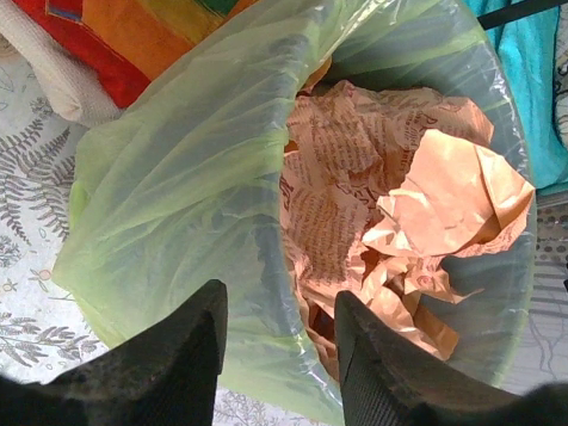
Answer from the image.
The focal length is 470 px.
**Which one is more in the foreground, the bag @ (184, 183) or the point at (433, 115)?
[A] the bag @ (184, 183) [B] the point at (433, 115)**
[A]

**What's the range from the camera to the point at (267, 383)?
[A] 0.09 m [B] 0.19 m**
[B]

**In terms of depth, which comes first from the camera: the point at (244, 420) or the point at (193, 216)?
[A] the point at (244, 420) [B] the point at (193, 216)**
[B]

